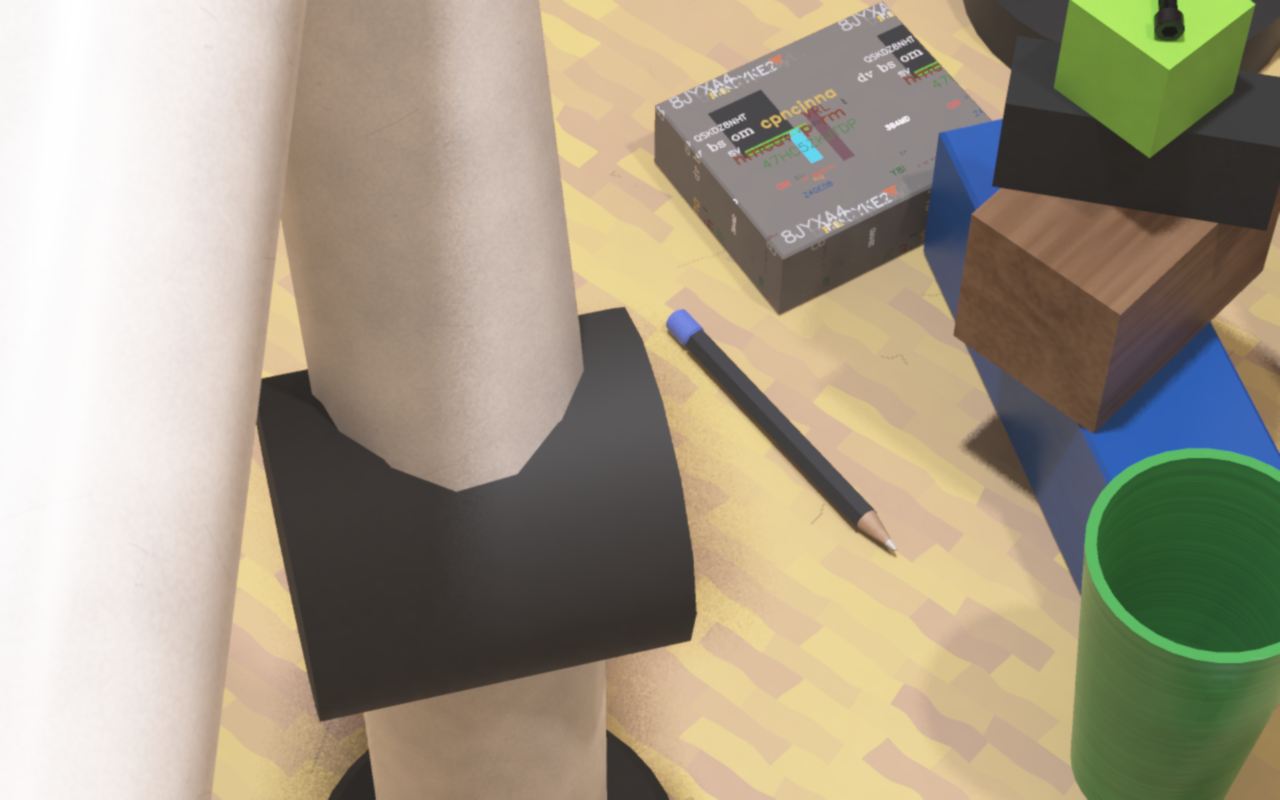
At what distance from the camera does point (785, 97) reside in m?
0.93

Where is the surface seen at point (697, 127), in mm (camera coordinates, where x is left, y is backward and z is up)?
(-18, -923, 87)

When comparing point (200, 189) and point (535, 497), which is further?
point (535, 497)

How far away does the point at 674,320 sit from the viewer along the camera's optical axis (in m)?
0.90

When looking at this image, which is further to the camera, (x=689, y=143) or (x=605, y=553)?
(x=689, y=143)

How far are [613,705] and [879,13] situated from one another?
10.36 inches

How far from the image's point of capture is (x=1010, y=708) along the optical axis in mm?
830

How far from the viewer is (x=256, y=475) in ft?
2.88

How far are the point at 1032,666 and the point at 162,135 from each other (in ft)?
1.61

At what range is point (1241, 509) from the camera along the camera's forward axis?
0.76 metres

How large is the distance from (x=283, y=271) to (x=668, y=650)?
0.19 metres

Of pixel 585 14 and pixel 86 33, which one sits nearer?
pixel 86 33

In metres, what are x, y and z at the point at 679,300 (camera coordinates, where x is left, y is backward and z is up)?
(-0.013, -0.918, 0.032)

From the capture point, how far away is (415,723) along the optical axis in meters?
0.66

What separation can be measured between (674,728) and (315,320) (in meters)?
0.27

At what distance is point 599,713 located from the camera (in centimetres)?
68.9

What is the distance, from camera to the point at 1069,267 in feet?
2.56
